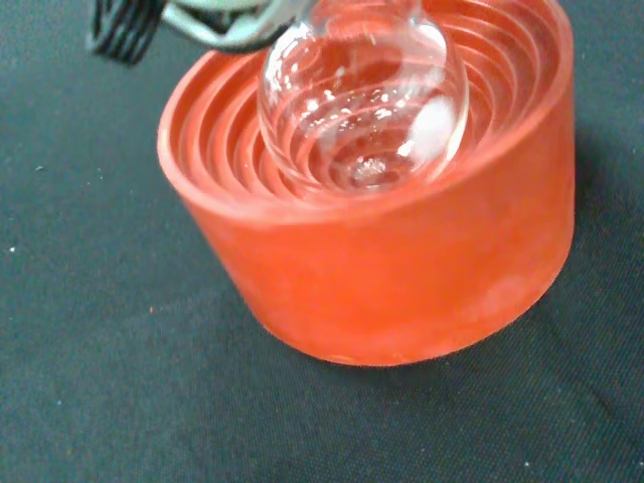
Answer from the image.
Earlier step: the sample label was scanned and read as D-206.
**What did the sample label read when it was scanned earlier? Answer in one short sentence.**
The sample label read D-206.

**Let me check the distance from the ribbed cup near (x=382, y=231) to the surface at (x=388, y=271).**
1.1 cm.

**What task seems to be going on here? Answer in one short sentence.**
A gripper seems to be placing a round flask into a red ridged holder or lifting it out.

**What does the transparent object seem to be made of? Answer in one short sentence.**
It seems to be made of clear glass.

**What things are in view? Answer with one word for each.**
Flask, holder, gripper, cloth

